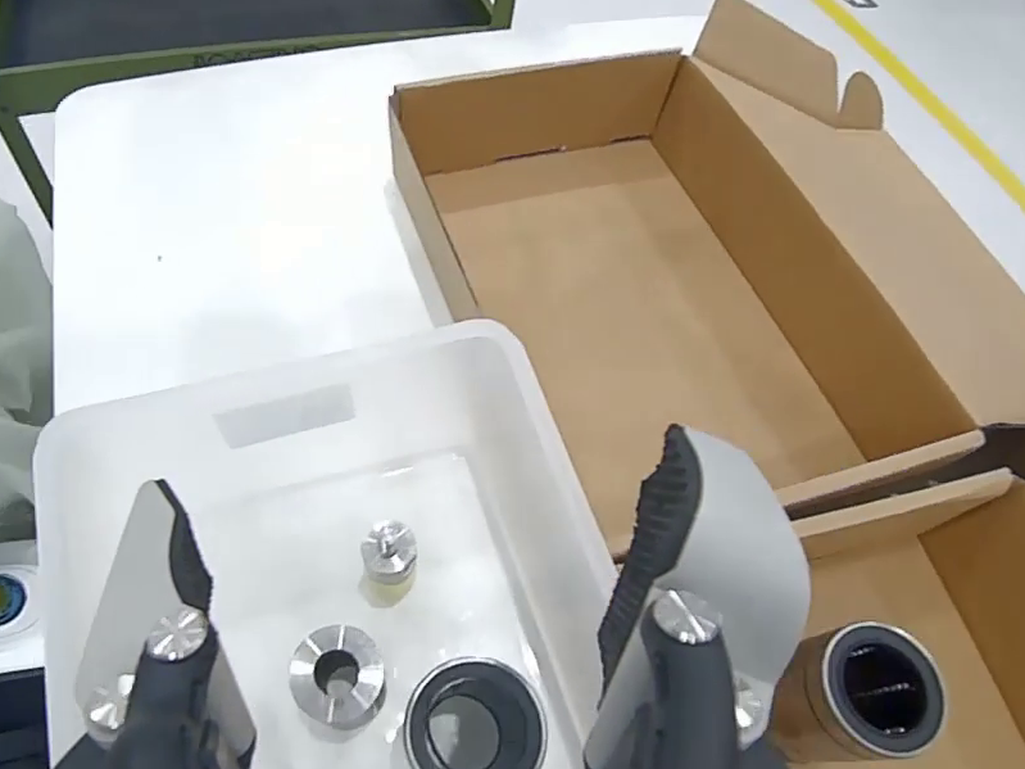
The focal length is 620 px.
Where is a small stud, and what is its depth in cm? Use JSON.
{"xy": [388, 559], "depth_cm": 27.1}
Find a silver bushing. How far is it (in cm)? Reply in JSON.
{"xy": [336, 679], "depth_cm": 25.4}
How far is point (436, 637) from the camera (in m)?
0.304
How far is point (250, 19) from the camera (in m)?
0.848
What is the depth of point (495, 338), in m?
0.265
